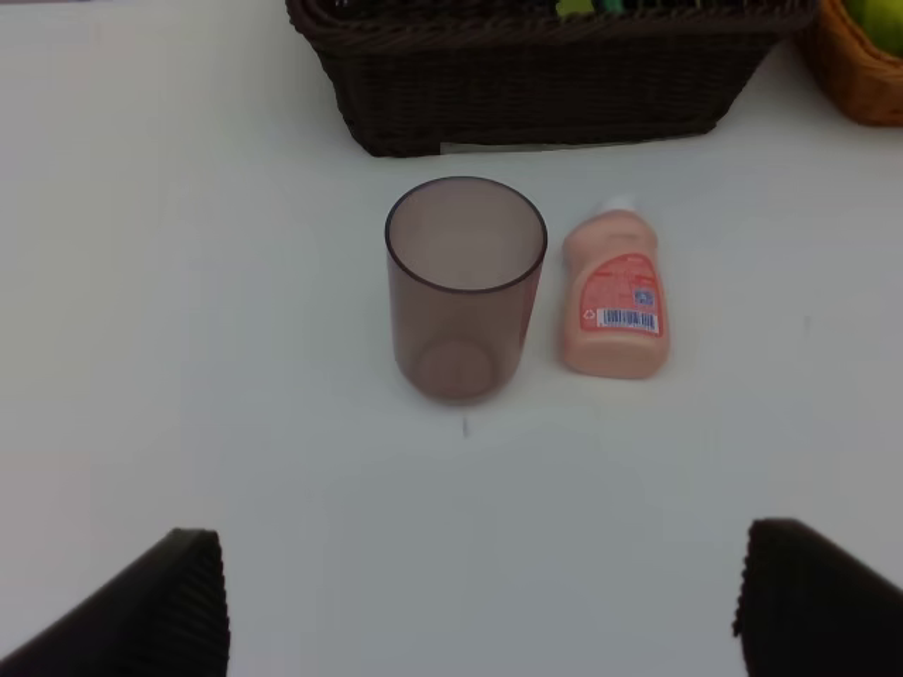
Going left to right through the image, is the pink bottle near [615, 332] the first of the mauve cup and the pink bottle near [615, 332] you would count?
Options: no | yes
no

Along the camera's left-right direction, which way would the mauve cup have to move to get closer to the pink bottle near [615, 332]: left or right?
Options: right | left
right

